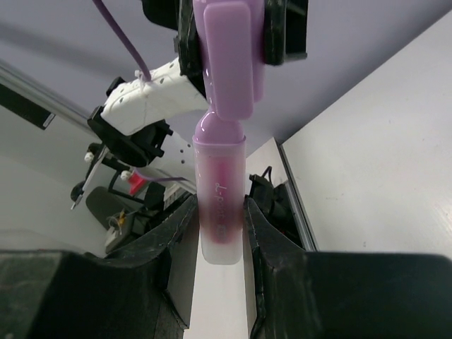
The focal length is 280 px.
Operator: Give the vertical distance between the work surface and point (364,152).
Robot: 0.0 centimetres.
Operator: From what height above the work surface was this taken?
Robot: 47.2 centimetres.
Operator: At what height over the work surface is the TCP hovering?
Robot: 39.3 centimetres.
